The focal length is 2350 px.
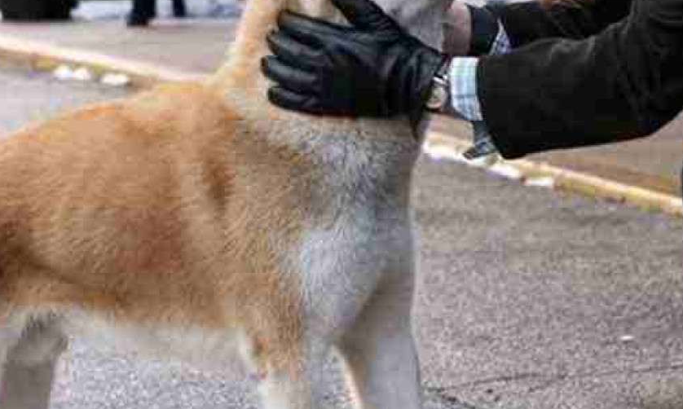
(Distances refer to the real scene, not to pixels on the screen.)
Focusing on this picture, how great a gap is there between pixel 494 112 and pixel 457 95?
0.27 feet

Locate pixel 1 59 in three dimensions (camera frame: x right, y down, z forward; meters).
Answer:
(-2.50, -1.06, 17.39)

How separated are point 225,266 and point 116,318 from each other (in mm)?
226

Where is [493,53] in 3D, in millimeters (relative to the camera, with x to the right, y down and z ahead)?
(284, -283, 4384)

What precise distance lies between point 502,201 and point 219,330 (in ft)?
19.2

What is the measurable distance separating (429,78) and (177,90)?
0.72 metres

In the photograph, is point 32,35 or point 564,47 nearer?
point 564,47

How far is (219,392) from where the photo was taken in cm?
656

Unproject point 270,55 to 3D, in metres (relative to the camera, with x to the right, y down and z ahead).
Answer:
(-0.13, -0.27, 4.29)

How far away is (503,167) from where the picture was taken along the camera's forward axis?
36.7 ft

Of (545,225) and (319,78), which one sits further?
(545,225)

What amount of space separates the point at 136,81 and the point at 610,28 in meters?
11.1

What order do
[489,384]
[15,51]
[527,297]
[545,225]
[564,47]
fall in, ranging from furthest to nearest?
[15,51]
[545,225]
[527,297]
[489,384]
[564,47]

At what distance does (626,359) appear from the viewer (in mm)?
6940

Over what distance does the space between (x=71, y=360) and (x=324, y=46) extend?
9.92 ft

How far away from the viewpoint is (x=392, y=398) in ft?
14.8

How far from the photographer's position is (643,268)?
27.6 feet

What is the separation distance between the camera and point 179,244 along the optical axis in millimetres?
4374

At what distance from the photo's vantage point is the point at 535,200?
33.4 feet

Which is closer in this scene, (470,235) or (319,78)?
(319,78)

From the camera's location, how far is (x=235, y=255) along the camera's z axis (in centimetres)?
432

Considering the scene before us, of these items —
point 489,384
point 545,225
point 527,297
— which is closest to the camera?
point 489,384

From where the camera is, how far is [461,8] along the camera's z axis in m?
4.56
